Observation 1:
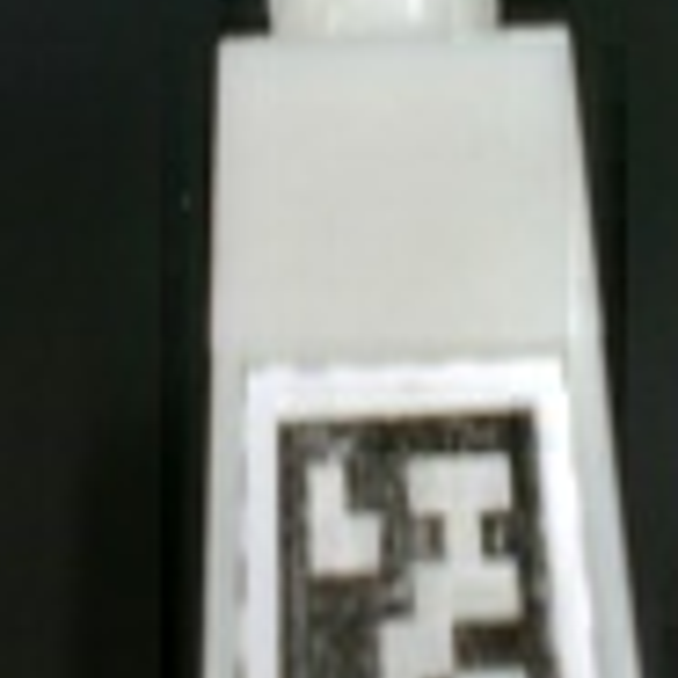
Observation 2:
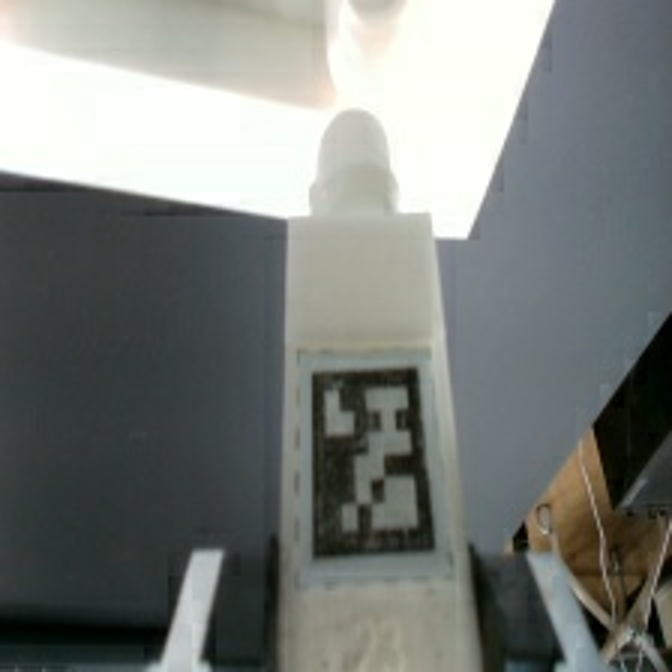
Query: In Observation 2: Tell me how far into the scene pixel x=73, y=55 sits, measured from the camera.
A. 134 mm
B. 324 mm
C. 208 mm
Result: A.
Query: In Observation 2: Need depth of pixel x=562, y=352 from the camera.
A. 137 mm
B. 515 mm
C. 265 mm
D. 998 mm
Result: C.
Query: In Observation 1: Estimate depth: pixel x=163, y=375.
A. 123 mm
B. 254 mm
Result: A.
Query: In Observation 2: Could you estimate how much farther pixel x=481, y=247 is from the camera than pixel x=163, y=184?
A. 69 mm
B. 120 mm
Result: A.
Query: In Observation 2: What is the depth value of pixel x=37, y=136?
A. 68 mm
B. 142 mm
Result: B.
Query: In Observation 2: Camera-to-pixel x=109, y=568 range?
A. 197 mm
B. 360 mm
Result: B.
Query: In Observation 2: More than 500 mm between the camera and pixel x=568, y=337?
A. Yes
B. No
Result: B.
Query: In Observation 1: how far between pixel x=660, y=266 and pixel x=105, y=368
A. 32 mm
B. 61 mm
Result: B.
